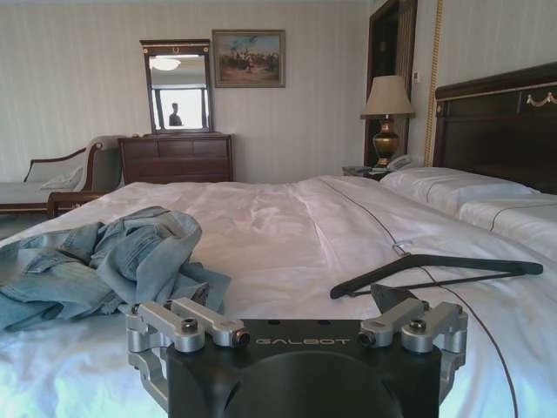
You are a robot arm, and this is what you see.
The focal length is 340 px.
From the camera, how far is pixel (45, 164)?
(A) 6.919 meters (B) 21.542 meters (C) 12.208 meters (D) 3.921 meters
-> (D) 3.921 meters
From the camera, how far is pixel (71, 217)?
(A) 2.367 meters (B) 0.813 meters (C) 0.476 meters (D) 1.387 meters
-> (D) 1.387 meters
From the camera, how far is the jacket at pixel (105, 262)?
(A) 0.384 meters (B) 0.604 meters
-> (B) 0.604 meters
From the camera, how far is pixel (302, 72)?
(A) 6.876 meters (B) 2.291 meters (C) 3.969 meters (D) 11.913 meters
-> (C) 3.969 meters
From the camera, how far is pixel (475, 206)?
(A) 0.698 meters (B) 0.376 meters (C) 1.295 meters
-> (C) 1.295 meters
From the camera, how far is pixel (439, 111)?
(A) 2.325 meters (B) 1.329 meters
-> (A) 2.325 meters
